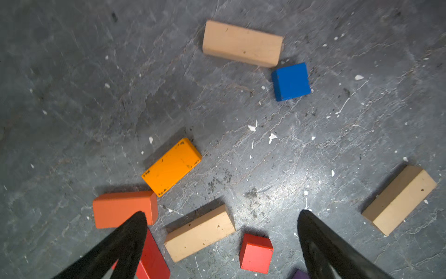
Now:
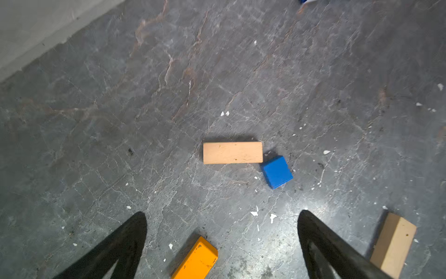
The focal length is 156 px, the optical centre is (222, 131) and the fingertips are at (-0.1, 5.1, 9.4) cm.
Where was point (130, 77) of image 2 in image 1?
out of view
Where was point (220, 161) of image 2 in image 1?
[224, 51]
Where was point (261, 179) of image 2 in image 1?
[269, 91]
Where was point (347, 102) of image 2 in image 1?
[409, 17]
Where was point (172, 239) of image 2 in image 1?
[153, 133]
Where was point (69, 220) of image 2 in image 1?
[38, 84]
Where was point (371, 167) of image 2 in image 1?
[407, 110]
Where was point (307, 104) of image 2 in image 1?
[355, 7]
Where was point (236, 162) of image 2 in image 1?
[244, 56]
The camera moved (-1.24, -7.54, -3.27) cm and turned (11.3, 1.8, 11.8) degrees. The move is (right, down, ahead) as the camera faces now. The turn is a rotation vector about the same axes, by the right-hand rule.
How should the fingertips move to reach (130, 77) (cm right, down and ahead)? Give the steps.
In image 1: out of view, so can't triangulate
Depth: about 21.4 cm
Right of the camera: about -12.6 cm
Down from the camera: about -7.0 cm
Offset = (right, down, depth) - fingertips = (-12.6, -7.0, 21.4) - (-0.1, 5.1, 9.4) = (-12.5, -12.1, 12.0) cm
Would the fingertips close on that exact spot? no
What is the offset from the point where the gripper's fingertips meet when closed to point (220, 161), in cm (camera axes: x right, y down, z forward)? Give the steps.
In image 1: (224, 51)
Lens distortion: small, but non-square pixels can throw off triangulation
Depth: about 19.4 cm
Right of the camera: about -0.3 cm
Down from the camera: about 3.5 cm
Offset = (right, down, depth) - fingertips = (-0.3, 3.5, 19.4) - (-0.1, 5.1, 9.4) = (-0.2, -1.6, 10.0) cm
Would the fingertips close on that exact spot? no
